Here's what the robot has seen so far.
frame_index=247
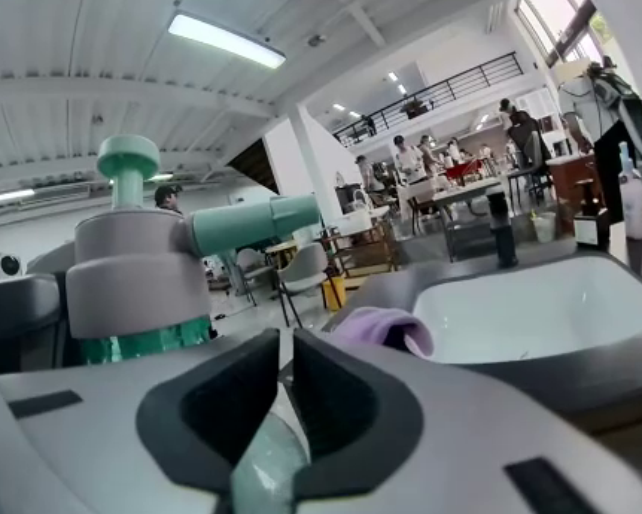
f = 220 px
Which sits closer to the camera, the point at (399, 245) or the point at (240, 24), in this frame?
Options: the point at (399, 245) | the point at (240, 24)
the point at (240, 24)
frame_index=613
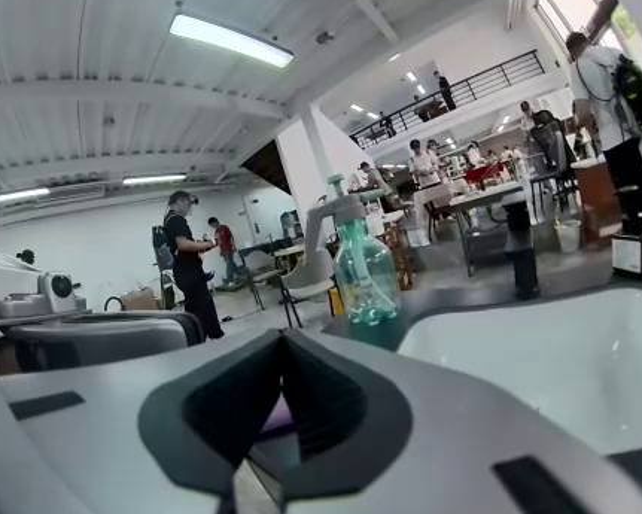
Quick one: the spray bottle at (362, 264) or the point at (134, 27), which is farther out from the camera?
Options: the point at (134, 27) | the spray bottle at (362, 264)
the point at (134, 27)
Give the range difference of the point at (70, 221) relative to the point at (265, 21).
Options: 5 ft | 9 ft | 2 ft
5 ft
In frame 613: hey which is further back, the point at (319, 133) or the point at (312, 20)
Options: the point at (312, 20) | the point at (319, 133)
the point at (319, 133)
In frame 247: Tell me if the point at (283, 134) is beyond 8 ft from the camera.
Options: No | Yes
Yes
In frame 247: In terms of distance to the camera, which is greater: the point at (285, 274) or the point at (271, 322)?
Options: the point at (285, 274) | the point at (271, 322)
the point at (271, 322)
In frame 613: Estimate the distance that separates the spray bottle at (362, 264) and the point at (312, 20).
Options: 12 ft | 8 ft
8 ft
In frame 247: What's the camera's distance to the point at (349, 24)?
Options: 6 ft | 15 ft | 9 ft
6 ft
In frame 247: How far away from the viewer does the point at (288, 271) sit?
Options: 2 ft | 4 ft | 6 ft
6 ft
